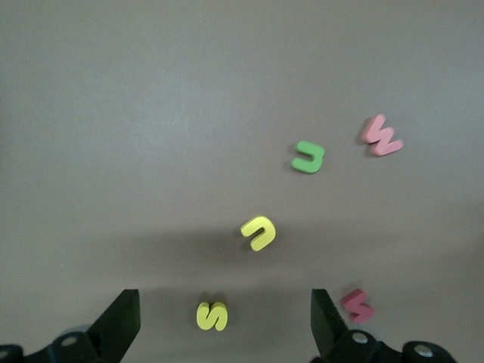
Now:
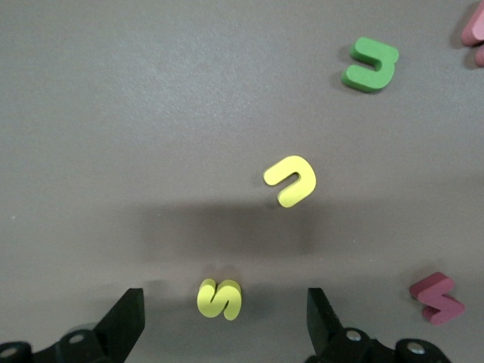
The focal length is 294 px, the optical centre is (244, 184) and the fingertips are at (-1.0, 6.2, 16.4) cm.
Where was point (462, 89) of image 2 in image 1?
[364, 170]
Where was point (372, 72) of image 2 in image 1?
[309, 163]
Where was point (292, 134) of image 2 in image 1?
[258, 200]
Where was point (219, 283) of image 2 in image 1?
[212, 304]
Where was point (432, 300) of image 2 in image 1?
[354, 308]
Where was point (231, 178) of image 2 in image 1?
[218, 231]
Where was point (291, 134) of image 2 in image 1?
[258, 200]
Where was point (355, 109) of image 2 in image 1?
[299, 184]
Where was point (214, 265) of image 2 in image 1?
[208, 292]
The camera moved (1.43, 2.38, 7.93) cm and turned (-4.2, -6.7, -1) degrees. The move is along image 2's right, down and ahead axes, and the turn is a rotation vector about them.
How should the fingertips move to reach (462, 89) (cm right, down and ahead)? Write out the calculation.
Match in image 1: (364, 170)
Lens distortion: small
With the camera's turn undone = (364, 170) rotated by (4.2, 6.7, 1) degrees = (408, 149)
Disparity in y = 149 - 89 = 60 px
Pixels from centre = 149 - 184 = -35 px
Depth = (focal length * move down - pixels from centre * move ahead) / disparity = (294 * 2.38 - (-35) * 7.93) / 60 = (699.72 - (-277.55)) / 60 = 977.27 / 60 = 16.3 cm
Right of the camera = (x - centre x) * depth / focal length = (462 - 244) * 16.3 / 294 = 12.1 cm
Down from the camera = (y - centre y) * depth / focal length = (89 - 184) * 16.3 / 294 = -5.3 cm
Offset = (right, down, depth) - fingertips = (12.1, -5.3, 16.3) - (-1.0, 6.2, 16.4) = (13.1, -11.5, -0.1) cm
Between the fingers? no
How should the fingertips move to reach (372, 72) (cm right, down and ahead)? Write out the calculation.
Match in image 1: (309, 163)
Lens distortion: small
With the camera's turn undone = (309, 163) rotated by (4.2, 6.7, 1) degrees = (347, 142)
Disparity in y = 142 - 72 = 70 px
Pixels from centre = 142 - 184 = -42 px
Depth = (focal length * move down - pixels from centre * move ahead) / disparity = (294 * 2.38 - (-42) * 7.93) / 70 = (699.72 - (-333.06)) / 70 = 1032.78 / 70 = 14.8 cm
Right of the camera = (x - centre x) * depth / focal length = (372 - 244) * 14.8 / 294 = 6.4 cm
Down from the camera = (y - centre y) * depth / focal length = (72 - 184) * 14.8 / 294 = -5.6 cm
Offset = (right, down, depth) - fingertips = (6.4, -5.6, 14.8) - (-1.0, 6.2, 16.4) = (7.4, -11.8, -1.6) cm
Between the fingers? no
